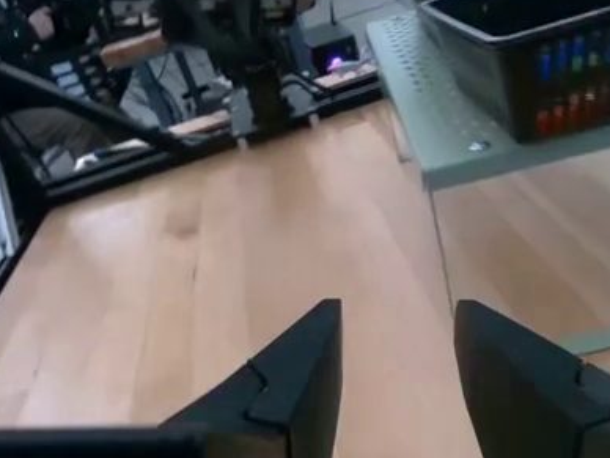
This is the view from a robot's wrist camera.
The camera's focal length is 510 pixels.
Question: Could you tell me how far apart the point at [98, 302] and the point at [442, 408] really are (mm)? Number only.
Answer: 360

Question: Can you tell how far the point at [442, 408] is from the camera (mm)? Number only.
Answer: 302

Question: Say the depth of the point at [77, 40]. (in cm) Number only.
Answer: 198.9

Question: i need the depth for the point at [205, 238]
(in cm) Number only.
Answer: 56.1

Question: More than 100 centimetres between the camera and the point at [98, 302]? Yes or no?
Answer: No

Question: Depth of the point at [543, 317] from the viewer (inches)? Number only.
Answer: 13.1

